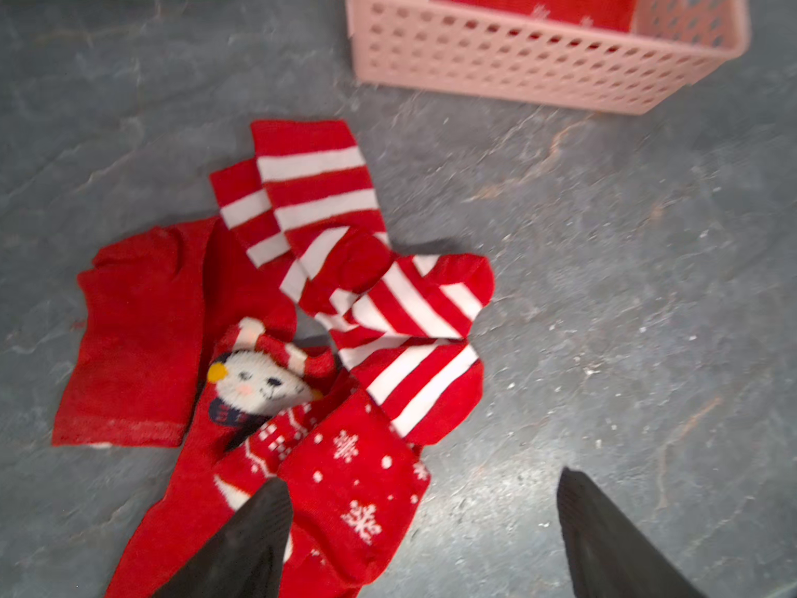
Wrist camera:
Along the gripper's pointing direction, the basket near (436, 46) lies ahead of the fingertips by 9 in.
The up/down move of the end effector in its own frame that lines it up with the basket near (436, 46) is 5 in up.
